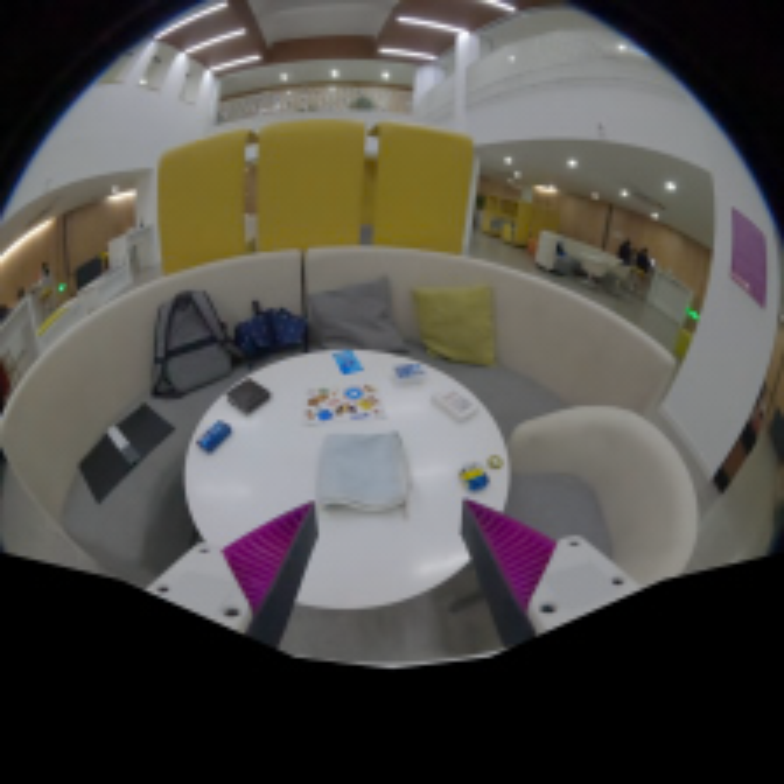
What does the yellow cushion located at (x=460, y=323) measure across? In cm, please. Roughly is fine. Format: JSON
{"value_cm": 36}

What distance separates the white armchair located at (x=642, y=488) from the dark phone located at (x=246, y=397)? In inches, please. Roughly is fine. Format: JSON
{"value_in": 49}

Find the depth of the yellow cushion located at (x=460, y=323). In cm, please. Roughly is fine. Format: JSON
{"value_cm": 147}

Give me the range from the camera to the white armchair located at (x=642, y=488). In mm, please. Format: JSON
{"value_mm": 685}

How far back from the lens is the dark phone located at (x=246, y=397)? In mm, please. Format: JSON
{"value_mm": 795}

